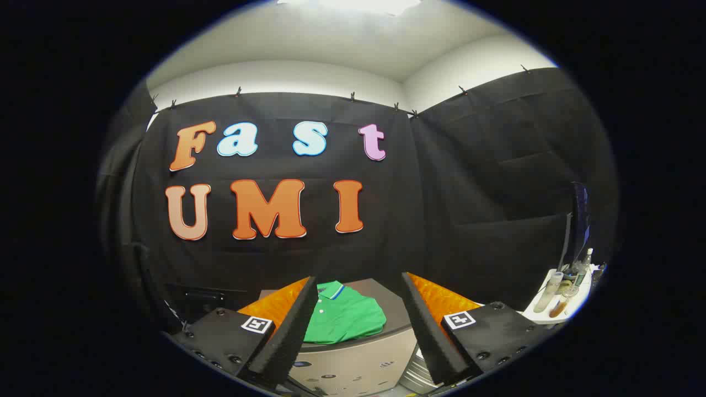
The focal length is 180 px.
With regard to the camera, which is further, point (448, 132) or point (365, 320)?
point (448, 132)

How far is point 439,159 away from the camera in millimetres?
1053

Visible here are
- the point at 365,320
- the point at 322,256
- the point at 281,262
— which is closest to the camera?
the point at 365,320

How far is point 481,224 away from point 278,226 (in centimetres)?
104.8

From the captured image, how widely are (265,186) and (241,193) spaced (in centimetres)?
12.7

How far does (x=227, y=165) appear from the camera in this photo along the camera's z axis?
0.721m

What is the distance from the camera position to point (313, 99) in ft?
3.215

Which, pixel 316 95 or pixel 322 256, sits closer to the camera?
pixel 322 256

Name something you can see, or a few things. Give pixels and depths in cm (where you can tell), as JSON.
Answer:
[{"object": "green polo shirt", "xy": [344, 317], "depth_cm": 33.7}, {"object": "white tabletop", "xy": [537, 315]}, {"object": "dark screen", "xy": [577, 226]}, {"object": "washing machine", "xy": [353, 364]}]

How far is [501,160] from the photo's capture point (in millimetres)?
712

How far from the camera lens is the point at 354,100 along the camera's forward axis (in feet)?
3.649

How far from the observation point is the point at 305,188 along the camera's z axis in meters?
0.872

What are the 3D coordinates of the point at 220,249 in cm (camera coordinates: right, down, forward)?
(-67.1, 24.6, 67.5)

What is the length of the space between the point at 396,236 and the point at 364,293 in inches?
24.01

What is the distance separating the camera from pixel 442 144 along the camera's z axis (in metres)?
1.040

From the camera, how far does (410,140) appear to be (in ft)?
3.949

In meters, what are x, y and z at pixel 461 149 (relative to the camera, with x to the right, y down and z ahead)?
(0.631, -0.393, 0.923)

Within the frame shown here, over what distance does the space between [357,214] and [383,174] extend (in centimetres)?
32.5
